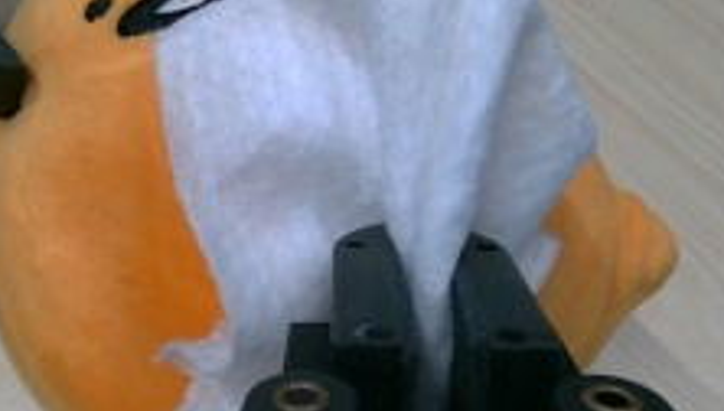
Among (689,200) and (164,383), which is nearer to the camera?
(164,383)

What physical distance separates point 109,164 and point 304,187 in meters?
0.03

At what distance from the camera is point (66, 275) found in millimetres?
110

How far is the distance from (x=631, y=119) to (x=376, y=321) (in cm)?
20.1

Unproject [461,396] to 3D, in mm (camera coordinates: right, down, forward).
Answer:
(11, 22, 81)

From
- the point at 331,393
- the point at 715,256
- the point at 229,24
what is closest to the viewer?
the point at 331,393

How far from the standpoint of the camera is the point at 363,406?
7.4 cm

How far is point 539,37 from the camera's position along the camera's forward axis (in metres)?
0.11

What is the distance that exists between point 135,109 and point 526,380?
0.241 feet

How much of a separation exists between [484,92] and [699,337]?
0.448 feet

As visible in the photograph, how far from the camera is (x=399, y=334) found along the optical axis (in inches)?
2.94

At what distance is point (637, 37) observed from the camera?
0.913ft

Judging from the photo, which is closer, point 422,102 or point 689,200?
point 422,102

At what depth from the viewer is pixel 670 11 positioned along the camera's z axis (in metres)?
0.29

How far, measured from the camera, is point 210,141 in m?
0.11

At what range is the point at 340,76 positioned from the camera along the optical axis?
0.11 m

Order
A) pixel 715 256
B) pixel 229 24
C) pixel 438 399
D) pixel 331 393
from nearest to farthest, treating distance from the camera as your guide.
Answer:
pixel 331 393 → pixel 438 399 → pixel 229 24 → pixel 715 256

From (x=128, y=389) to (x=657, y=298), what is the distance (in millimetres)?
157

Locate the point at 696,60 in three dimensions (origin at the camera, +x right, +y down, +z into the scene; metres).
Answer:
(0.125, -0.054, 0.271)

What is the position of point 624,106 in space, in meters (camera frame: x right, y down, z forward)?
(0.093, -0.035, 0.255)

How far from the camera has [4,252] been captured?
0.12 metres

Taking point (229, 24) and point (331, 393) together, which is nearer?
point (331, 393)

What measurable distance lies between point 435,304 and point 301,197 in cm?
2.8
